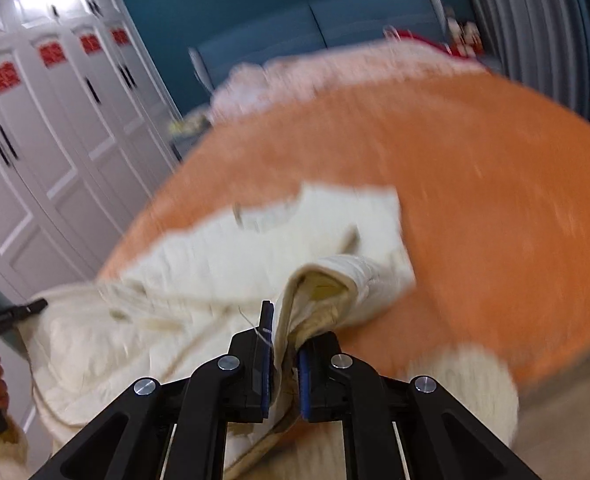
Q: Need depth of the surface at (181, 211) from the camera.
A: 0.80 m
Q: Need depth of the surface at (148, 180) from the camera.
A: 1.71 m
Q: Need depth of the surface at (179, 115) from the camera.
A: 2.11 m
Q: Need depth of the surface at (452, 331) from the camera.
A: 0.28 m
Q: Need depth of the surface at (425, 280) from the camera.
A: 0.35 m
